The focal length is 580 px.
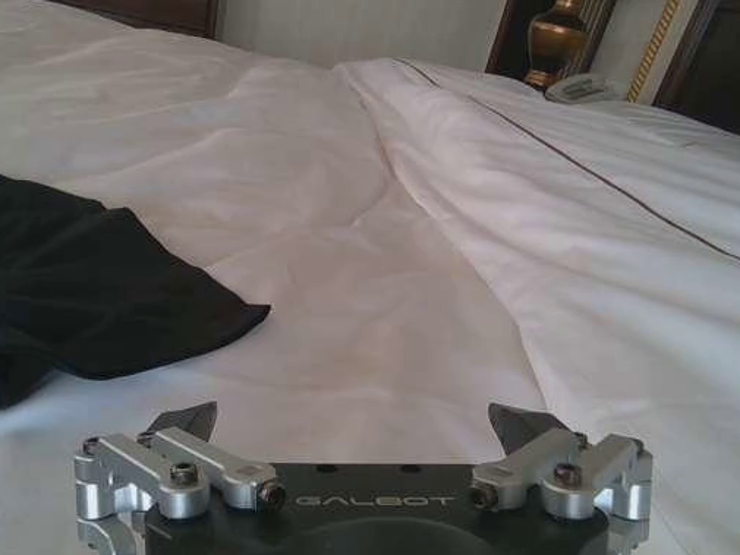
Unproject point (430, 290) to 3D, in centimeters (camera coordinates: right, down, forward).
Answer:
(4.4, 1.0, 42.9)

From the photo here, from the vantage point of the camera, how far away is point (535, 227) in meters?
0.490

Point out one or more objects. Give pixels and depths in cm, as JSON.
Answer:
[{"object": "sleeve", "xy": [128, 308], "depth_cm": 31.0}]

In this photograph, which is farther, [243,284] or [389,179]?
[389,179]

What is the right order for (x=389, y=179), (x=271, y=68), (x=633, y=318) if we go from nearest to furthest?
(x=633, y=318) → (x=389, y=179) → (x=271, y=68)

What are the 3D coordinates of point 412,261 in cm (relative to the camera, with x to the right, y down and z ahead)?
(3.4, -1.3, 47.0)

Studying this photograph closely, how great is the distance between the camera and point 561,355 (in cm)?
33.2

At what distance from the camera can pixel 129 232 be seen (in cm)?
37.8

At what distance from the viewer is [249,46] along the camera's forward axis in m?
3.198

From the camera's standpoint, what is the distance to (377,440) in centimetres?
28.0

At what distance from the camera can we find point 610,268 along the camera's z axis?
414 mm

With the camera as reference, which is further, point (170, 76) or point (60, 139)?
point (170, 76)

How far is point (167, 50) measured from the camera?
108.0cm

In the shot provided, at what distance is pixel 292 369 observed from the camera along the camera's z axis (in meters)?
0.307

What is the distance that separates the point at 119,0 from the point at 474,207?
2.687 m

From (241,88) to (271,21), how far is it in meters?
2.535

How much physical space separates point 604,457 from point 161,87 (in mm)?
822

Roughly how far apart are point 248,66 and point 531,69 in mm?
1450
